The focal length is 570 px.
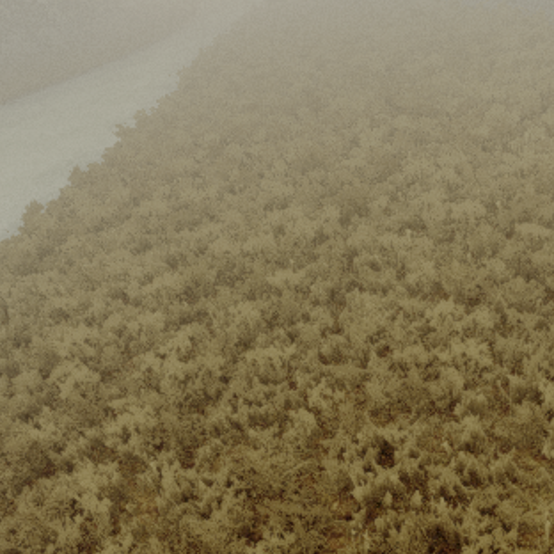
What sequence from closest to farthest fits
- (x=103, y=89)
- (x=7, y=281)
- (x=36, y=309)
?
(x=36, y=309), (x=7, y=281), (x=103, y=89)

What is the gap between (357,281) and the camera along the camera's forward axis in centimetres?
903

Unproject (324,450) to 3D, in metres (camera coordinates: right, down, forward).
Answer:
(0.58, 2.07, 6.63)

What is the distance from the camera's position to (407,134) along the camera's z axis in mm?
13974

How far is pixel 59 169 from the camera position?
2071 centimetres

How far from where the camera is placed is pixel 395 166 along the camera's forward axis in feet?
43.1

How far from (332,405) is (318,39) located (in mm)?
24832

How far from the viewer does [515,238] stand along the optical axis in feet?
29.7

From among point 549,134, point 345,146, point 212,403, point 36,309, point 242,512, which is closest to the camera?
point 242,512

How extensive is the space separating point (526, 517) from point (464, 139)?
978 centimetres

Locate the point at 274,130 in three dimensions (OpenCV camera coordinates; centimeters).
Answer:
(4, -403, 1630)

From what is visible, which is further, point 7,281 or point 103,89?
point 103,89

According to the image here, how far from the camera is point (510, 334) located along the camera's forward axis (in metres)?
7.32

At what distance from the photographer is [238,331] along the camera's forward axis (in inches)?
345

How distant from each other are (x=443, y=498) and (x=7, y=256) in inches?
450

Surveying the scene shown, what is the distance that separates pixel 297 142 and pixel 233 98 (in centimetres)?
751

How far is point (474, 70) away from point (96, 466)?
16.4m

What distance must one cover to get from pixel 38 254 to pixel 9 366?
4392 mm

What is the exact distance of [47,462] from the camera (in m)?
7.77

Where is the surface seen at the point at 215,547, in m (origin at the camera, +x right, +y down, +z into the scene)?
(-0.58, 2.70, 5.65)

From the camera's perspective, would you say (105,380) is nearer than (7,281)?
Yes

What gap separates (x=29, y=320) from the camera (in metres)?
10.8

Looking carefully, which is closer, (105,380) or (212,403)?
(212,403)
